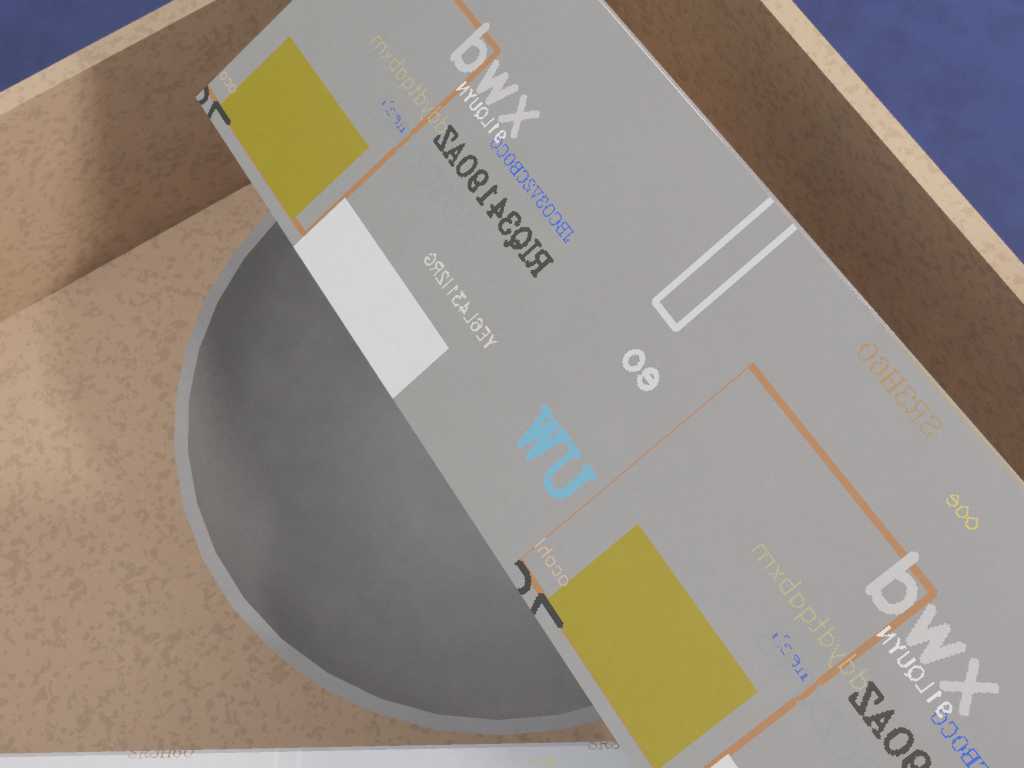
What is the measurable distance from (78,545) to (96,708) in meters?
0.041

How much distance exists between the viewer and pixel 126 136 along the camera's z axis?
36.3cm

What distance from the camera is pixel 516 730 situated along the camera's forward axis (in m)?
0.297

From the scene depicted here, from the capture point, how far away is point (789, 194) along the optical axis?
1.231ft

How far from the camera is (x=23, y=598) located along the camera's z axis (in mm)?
365

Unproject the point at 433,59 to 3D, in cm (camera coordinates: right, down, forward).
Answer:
(-1.4, -5.6, 26.1)

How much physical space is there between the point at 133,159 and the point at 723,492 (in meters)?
0.208

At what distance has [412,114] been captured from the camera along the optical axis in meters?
0.260

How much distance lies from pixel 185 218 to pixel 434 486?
0.105m

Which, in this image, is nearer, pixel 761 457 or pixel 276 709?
pixel 761 457

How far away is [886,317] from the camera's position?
0.362 m

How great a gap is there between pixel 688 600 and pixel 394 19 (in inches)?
4.60

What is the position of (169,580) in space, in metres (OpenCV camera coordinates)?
(-0.083, 0.048, 0.364)

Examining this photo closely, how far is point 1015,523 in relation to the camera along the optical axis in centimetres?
20.2

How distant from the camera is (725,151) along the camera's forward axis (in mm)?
233

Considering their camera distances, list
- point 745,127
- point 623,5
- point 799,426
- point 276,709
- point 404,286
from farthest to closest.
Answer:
1. point 623,5
2. point 745,127
3. point 276,709
4. point 404,286
5. point 799,426

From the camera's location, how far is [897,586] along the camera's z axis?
0.207 meters

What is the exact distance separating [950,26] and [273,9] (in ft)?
0.613

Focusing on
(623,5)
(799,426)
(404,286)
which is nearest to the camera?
(799,426)

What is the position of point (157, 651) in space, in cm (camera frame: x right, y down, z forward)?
(-8.4, 6.4, 35.7)

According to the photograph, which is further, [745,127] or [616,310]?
[745,127]

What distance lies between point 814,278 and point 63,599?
22.0cm

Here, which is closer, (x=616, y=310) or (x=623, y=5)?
(x=616, y=310)
